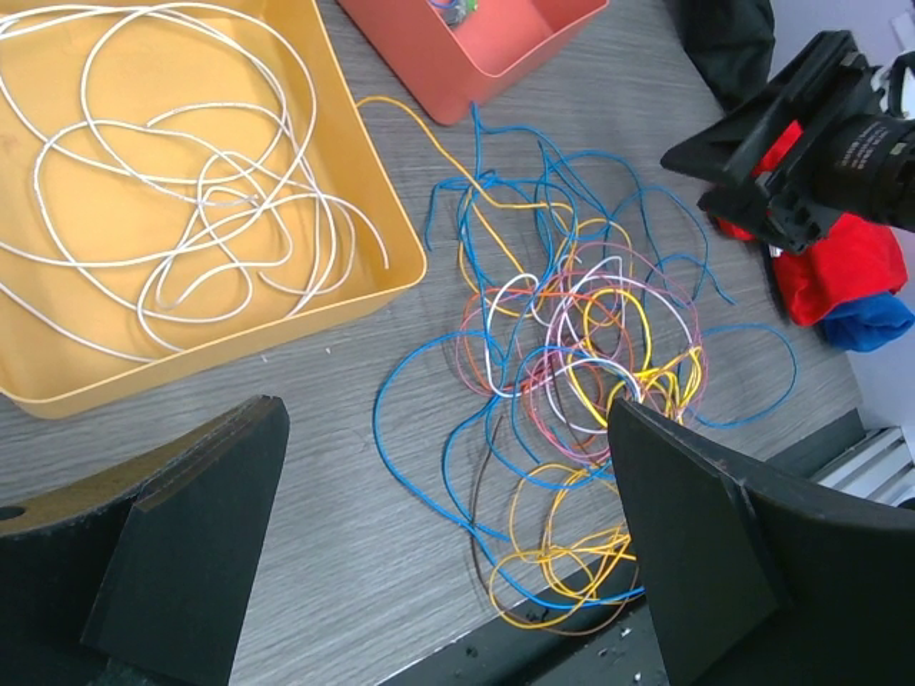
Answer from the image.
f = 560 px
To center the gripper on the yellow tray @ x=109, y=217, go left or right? Left.
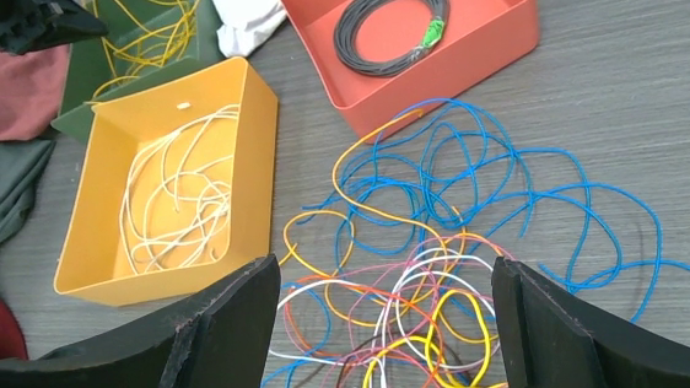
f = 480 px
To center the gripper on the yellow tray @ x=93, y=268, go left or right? Left.
